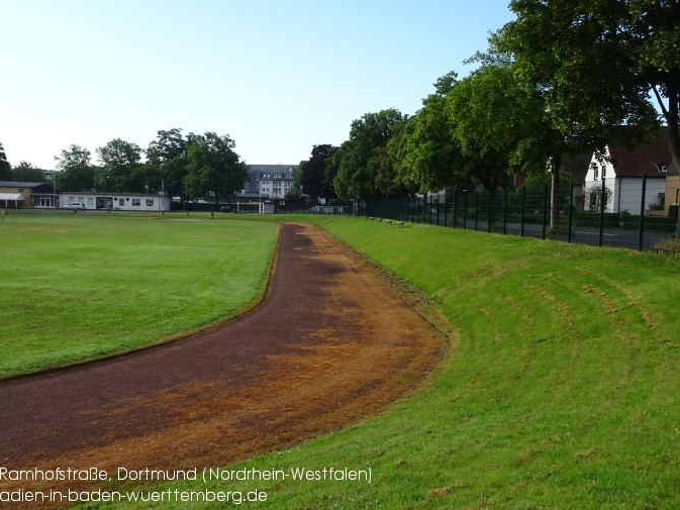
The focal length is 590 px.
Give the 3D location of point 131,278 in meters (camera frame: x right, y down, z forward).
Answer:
(-8.23, 0.92, 23.24)

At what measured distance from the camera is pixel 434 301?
19.7 meters

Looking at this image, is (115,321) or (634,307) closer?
(634,307)

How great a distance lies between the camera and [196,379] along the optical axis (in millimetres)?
11043

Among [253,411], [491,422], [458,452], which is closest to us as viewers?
[458,452]

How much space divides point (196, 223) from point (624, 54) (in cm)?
6325

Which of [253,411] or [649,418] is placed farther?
[253,411]

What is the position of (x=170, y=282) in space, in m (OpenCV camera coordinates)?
(-6.53, 1.05, 22.61)

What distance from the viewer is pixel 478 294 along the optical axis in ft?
58.7

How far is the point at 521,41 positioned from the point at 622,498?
17.6 m

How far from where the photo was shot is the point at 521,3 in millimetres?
18865

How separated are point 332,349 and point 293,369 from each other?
1.82 meters

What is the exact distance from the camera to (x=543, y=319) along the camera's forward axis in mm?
13401

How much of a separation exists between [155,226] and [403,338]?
174 ft

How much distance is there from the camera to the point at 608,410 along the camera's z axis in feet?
23.1

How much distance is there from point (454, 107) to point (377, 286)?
13907 millimetres

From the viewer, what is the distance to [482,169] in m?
40.6

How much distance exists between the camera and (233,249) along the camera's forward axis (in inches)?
1479

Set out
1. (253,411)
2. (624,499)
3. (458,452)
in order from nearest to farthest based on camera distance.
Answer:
1. (624,499)
2. (458,452)
3. (253,411)

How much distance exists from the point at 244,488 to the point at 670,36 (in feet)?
52.1

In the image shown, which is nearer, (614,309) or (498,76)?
(614,309)

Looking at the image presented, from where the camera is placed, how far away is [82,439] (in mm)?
8031

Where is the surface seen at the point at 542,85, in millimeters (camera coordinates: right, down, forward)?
(7602, -6381, 22014)
